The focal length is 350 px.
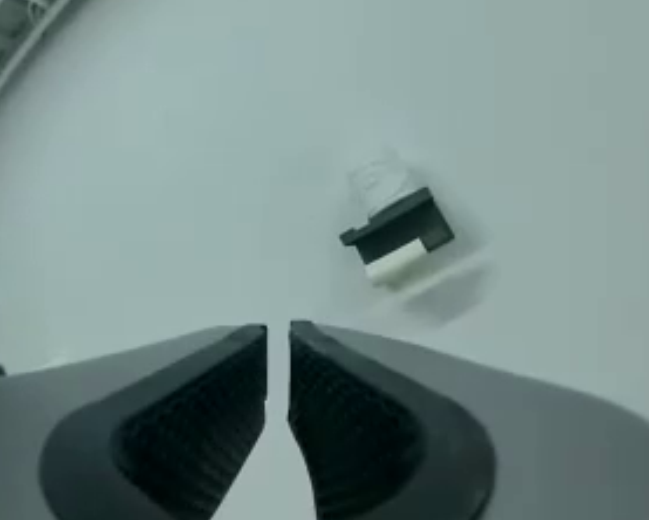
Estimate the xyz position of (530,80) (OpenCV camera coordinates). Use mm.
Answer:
(402, -307, 570)

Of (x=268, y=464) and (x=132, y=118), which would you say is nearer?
(x=268, y=464)

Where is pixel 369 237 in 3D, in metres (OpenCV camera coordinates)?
(0.085, -0.041, 0.686)

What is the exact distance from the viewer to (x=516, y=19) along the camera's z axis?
562 mm

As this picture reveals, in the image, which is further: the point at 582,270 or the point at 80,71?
the point at 80,71

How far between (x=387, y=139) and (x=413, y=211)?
15.2 cm

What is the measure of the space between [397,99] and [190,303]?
0.661m

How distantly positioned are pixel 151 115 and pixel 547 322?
105.9cm

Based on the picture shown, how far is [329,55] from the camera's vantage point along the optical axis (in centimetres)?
69.7

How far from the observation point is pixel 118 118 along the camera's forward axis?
0.927 metres

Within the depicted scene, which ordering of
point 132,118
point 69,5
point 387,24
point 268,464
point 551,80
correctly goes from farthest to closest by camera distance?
point 69,5 > point 132,118 > point 268,464 > point 387,24 > point 551,80

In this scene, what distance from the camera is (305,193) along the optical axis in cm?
73.2

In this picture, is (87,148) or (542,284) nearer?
(542,284)

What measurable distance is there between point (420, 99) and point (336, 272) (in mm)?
381

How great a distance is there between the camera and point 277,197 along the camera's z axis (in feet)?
2.476

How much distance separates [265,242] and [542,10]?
0.755 metres

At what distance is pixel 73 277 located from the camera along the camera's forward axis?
1.008 meters

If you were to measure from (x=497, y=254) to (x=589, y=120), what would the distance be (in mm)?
293

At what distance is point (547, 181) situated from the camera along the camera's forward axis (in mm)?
579

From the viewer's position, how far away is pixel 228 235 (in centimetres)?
80.1

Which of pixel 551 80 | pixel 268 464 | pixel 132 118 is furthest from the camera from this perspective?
pixel 132 118

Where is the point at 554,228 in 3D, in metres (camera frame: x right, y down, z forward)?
(0.397, -0.034, 0.580)

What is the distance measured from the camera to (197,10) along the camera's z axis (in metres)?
0.816
